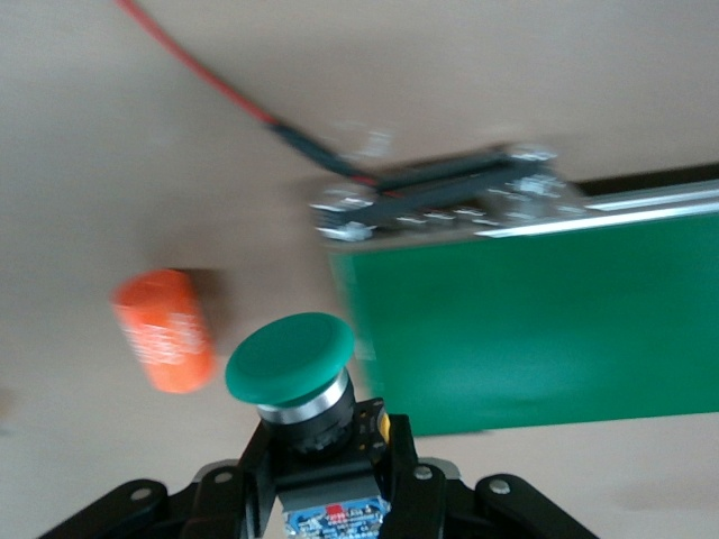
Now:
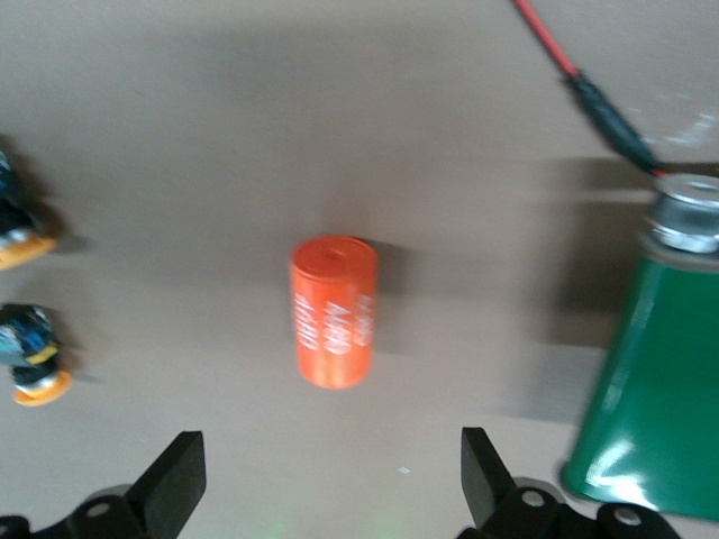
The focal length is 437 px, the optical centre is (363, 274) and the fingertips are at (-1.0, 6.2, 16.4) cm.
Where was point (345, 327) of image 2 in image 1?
[172, 342]
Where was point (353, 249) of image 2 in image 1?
[164, 278]
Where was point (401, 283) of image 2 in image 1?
[221, 296]
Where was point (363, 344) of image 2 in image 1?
[197, 352]
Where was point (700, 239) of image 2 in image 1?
[343, 231]
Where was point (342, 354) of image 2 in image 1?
[179, 363]
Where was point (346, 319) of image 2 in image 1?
[169, 335]
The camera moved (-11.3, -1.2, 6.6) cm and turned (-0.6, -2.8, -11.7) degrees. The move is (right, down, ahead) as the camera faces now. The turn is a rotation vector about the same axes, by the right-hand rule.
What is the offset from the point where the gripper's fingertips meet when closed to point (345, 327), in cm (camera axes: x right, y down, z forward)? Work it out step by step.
Match in image 1: (172, 342)
Lens distortion: small
Corrected for the turn = (172, 342) rotated by (0.6, 2.8, 11.7) degrees = (188, 299)
Disparity in x = 188 - 345 = -157 px
Pixels from centre = 188 - 363 = -175 px
Depth = (focal length * move right - pixels from centre * move ahead) / disparity = (437 * (-11.3) - (-175) * 6.6) / (-157) = (-4938.1 - (-1155)) / (-157) = -3783.1 / (-157) = 24.1 cm
Right of the camera = (x - centre x) * depth / focal length = (345 - 363) * 24.1 / 437 = -1.0 cm
Down from the camera = (y - centre y) * depth / focal length = (327 - 274) * 24.1 / 437 = 2.9 cm
Offset = (right, down, depth) - fingertips = (-1.0, 2.9, 24.1) - (-1.0, 6.2, 16.4) = (0.0, -3.3, 7.7) cm
Would the fingertips close on that exact spot? no
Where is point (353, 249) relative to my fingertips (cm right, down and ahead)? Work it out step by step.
Match in image 1: (164, 278)
Lens distortion: small
Corrected for the turn = (164, 278) rotated by (0.6, 2.8, 11.7) degrees = (193, 236)
Disparity in x = 193 - 353 = -160 px
Pixels from centre = 193 - 363 = -170 px
Depth = (focal length * move right - pixels from centre * move ahead) / disparity = (437 * (-11.3) - (-170) * 6.6) / (-160) = (-4938.1 - (-1122)) / (-160) = -3816.1 / (-160) = 23.9 cm
Right of the camera = (x - centre x) * depth / focal length = (353 - 363) * 23.9 / 437 = -0.5 cm
Down from the camera = (y - centre y) * depth / focal length = (249 - 274) * 23.9 / 437 = -1.4 cm
Offset = (right, down, depth) - fingertips = (-0.5, -1.4, 23.9) - (-1.0, 6.2, 16.4) = (0.5, -7.6, 7.5) cm
Would the fingertips close on that exact spot? no
